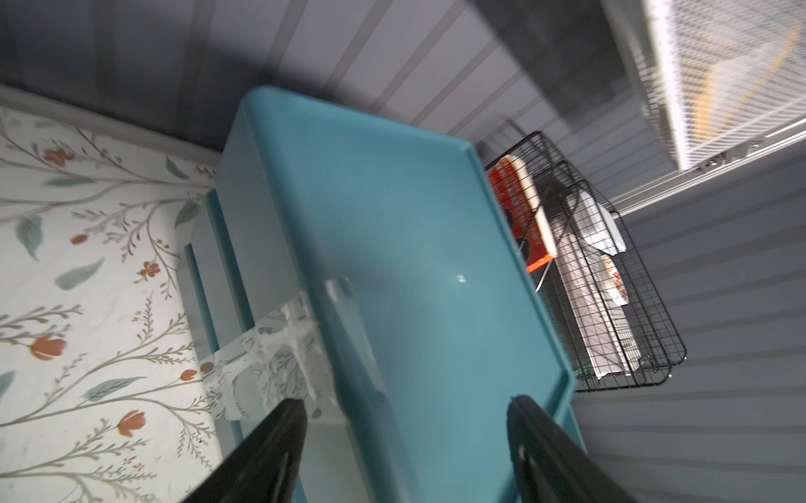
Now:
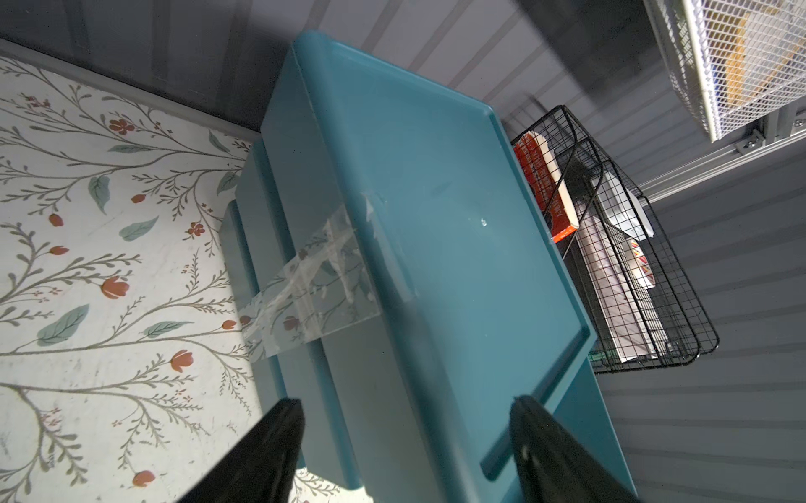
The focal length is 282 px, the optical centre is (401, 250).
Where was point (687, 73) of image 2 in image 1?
[658, 110]
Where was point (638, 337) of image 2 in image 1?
[613, 355]
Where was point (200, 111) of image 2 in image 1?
[155, 134]
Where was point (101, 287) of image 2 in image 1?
[31, 348]
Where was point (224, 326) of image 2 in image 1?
[183, 377]
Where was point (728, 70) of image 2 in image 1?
[696, 111]
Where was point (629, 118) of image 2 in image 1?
[602, 140]
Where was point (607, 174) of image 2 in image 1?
[582, 193]
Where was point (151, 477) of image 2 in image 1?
out of view
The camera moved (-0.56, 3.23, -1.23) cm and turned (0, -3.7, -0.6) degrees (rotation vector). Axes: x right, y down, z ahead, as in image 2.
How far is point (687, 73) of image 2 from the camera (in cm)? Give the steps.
Same point in image 1: (658, 110)
Lens distortion: small, but non-square pixels can throw off triangulation
Depth by eye ≈ 25.5 cm
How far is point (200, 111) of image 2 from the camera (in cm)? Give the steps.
Same point in image 1: (155, 134)
Lens distortion: small, but non-square pixels can throw off triangulation
Depth by eye ≈ 31.7 cm
